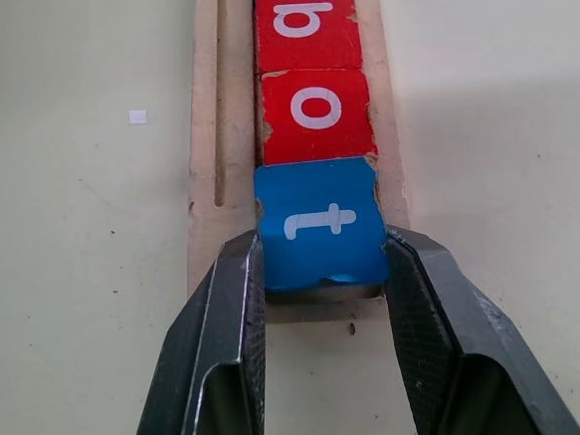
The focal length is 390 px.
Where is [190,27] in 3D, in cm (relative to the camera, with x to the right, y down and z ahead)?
(-3.4, -6.5, 13.2)

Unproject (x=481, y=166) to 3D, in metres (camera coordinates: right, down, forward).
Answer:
(0.061, -0.016, 0.125)

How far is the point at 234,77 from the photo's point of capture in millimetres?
124

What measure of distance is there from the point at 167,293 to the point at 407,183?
78 mm

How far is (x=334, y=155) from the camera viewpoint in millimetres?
109

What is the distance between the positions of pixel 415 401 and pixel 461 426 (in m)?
0.011

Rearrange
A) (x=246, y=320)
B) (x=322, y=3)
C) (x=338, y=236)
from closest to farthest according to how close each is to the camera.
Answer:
(x=246, y=320), (x=338, y=236), (x=322, y=3)

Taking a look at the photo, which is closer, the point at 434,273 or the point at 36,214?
the point at 434,273

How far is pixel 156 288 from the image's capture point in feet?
0.362

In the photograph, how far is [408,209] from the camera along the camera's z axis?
119 millimetres

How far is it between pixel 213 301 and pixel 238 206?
0.048 m

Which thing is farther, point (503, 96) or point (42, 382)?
point (503, 96)

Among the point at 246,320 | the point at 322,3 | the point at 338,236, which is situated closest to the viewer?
the point at 246,320

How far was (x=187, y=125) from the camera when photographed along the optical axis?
12.3cm

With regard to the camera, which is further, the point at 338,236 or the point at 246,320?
the point at 338,236

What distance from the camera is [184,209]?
0.116 metres

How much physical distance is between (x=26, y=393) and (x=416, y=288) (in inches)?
4.00

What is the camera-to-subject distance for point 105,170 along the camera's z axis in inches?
4.66

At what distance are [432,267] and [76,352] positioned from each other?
3.69 inches

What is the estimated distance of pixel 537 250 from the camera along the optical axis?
4.65 inches

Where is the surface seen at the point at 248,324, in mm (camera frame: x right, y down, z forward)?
(-7, 18, 65)

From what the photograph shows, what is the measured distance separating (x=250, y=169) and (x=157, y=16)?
6.7cm

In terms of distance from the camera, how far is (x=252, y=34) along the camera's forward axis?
0.419 feet
